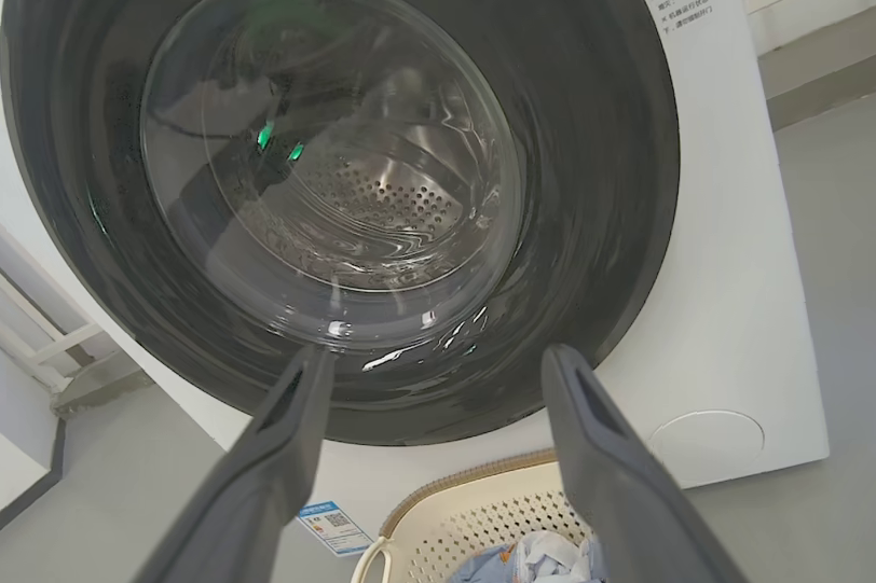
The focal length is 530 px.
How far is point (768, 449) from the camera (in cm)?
47.6
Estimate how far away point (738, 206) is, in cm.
35.8
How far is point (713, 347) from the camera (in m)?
0.423
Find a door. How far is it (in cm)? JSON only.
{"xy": [594, 158], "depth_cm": 33.2}
